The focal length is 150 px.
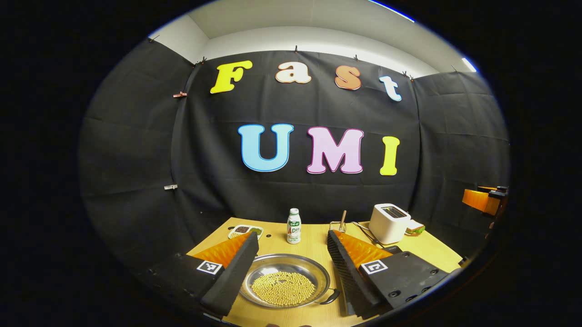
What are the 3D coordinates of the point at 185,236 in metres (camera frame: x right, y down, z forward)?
(-0.749, 0.565, 0.715)

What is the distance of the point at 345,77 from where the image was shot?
0.753 m

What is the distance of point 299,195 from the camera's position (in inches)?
34.20

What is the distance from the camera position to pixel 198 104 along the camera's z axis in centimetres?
79.3

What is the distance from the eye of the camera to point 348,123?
0.801 metres

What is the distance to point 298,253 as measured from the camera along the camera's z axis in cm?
52.1

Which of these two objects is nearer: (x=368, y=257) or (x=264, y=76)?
(x=368, y=257)

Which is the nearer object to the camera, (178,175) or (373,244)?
(373,244)

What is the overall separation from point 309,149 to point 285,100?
377 millimetres

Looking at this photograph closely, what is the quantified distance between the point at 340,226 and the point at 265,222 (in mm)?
435

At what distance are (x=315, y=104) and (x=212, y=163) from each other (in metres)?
0.757

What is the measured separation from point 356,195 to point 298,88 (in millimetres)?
855

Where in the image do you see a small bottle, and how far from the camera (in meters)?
[294,225], 0.578 meters

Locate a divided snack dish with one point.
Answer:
(245, 230)

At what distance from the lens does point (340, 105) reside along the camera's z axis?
78.7 centimetres

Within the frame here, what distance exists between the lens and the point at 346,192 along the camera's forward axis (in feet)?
2.812

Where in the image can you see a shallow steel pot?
(284, 284)

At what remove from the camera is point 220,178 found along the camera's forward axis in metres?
0.821

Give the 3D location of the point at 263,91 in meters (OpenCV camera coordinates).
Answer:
(-0.178, -0.546, 0.800)

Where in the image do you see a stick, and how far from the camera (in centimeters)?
(341,223), 62.2 centimeters

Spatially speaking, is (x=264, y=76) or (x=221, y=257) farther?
(x=264, y=76)

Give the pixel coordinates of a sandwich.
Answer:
[414, 227]
